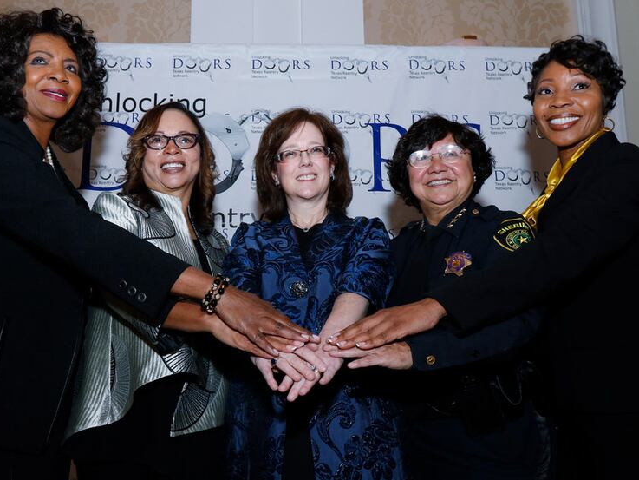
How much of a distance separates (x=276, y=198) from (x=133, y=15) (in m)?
2.30

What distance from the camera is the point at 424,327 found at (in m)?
1.64

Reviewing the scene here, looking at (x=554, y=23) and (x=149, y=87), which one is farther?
(x=554, y=23)

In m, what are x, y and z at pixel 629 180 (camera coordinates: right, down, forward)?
(0.87, -0.17, 1.77)

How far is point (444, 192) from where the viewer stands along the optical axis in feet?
7.00

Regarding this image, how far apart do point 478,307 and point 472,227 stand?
415 millimetres

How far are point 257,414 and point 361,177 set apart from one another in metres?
1.62

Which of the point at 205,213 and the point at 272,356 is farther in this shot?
the point at 205,213

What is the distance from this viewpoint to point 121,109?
10.3ft

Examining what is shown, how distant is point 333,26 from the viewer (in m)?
3.72

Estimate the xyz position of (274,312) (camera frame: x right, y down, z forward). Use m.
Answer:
(-0.12, 0.19, 1.65)

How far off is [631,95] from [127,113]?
2.76 meters

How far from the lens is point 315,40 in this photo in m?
3.65

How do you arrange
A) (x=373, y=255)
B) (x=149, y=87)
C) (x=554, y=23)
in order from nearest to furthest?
(x=373, y=255)
(x=149, y=87)
(x=554, y=23)

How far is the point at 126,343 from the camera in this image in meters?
1.86

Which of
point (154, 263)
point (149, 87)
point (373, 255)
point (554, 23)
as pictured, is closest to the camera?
point (154, 263)

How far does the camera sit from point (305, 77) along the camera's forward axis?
3226mm

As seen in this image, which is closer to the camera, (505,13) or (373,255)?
(373,255)

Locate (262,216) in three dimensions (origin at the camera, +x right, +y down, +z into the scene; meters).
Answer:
(-0.20, -0.08, 2.20)

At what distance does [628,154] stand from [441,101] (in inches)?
58.3

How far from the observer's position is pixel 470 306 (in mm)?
1630

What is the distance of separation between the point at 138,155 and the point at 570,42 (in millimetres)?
1578

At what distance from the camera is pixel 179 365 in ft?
5.91
